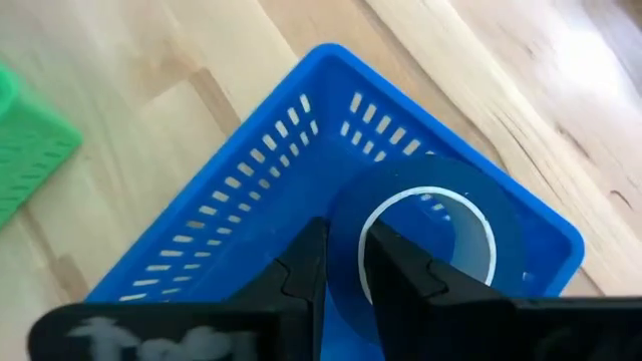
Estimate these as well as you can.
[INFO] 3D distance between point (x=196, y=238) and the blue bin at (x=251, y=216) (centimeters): 3.2
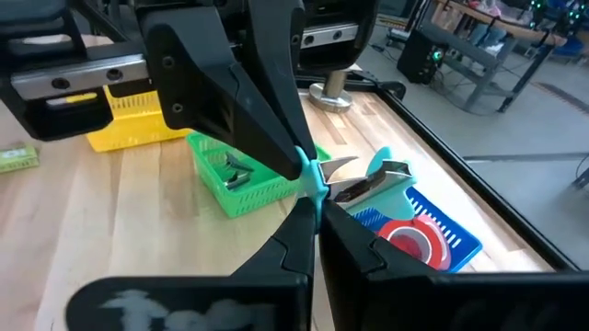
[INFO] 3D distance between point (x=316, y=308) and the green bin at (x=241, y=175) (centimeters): 18.7
